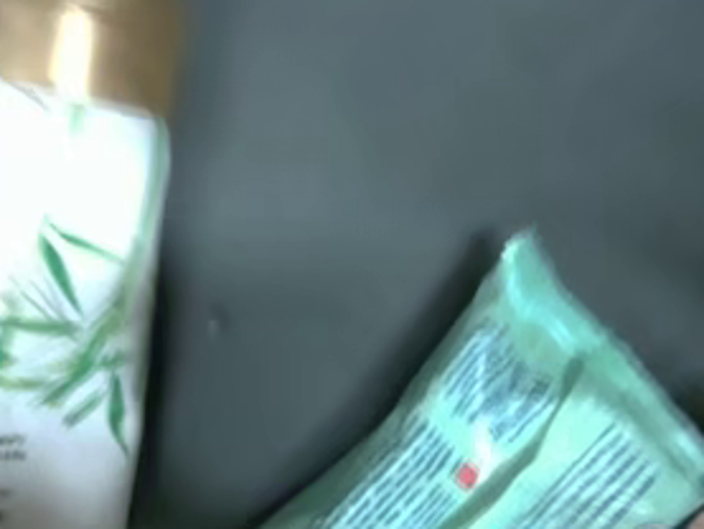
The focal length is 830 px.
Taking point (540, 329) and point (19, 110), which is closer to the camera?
point (19, 110)

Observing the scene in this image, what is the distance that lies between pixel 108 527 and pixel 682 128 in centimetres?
17.4

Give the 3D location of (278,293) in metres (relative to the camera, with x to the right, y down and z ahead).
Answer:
(-0.019, 0.008, 0.208)

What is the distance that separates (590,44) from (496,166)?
40mm

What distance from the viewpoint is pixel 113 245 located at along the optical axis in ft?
0.518

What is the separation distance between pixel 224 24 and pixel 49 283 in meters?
0.085

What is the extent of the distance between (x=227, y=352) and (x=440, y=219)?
0.210ft

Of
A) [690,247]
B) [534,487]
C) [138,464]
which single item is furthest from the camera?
[690,247]

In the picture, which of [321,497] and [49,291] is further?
[321,497]

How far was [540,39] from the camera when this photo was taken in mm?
217

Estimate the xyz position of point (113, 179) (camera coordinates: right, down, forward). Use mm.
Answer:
(-45, -16, 156)

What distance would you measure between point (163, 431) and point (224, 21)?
0.101m

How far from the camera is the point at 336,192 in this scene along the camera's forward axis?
210mm

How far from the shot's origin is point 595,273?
0.219 meters

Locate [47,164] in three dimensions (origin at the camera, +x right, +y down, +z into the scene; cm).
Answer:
(-5.5, -1.8, 14.9)

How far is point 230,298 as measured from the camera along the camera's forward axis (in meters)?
0.206

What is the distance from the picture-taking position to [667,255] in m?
0.222

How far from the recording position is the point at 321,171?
209 mm

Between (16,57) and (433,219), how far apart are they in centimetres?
10.7

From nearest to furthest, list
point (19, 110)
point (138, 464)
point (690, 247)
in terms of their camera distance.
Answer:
point (19, 110), point (138, 464), point (690, 247)

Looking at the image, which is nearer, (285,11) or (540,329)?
(540,329)

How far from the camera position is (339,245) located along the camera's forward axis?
210 millimetres

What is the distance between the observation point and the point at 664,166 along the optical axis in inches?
8.75
